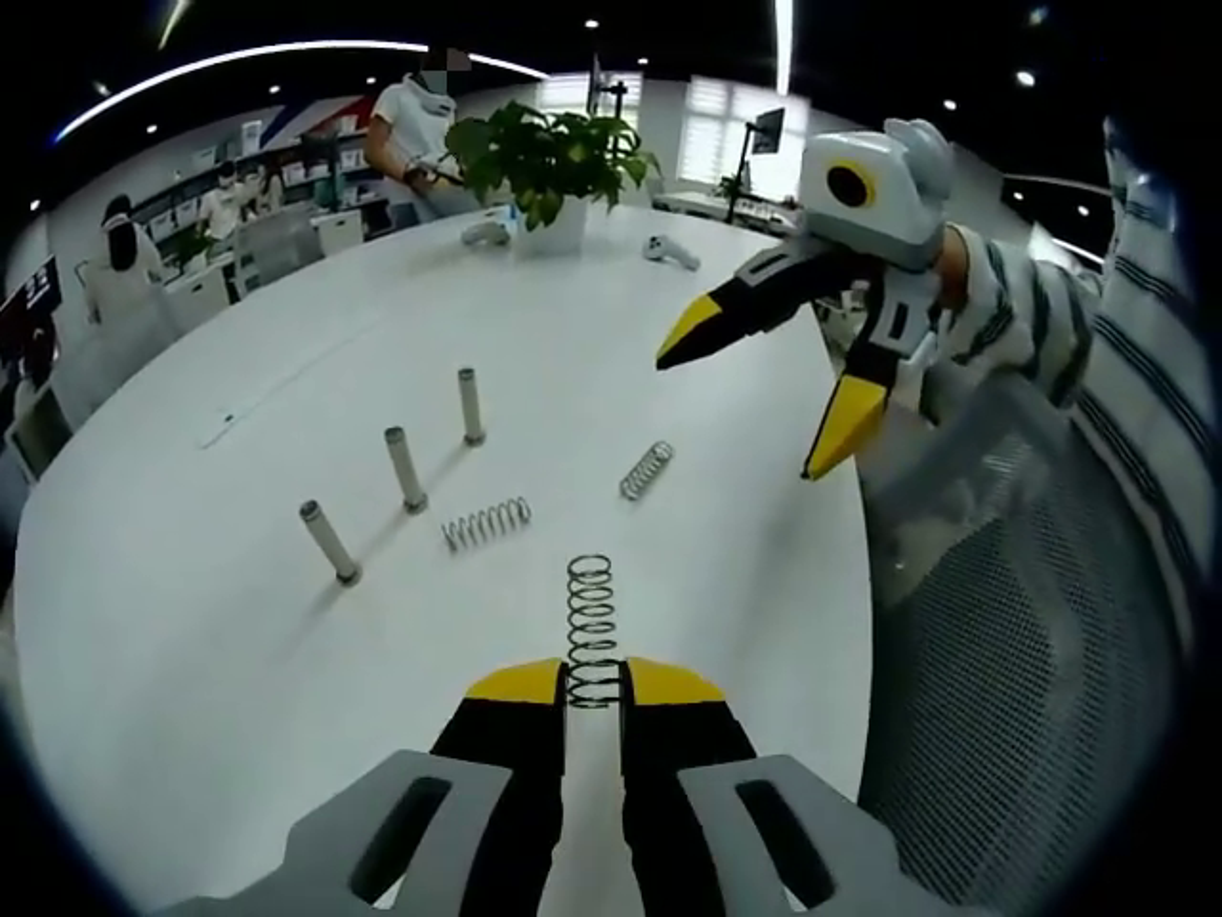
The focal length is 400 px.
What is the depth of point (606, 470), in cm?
27.5
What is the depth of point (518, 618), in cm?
19.2
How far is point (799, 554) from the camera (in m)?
0.234
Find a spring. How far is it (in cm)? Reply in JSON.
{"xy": [482, 526], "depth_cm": 23.0}
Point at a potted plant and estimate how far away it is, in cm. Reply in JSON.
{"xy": [566, 161], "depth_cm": 55.0}
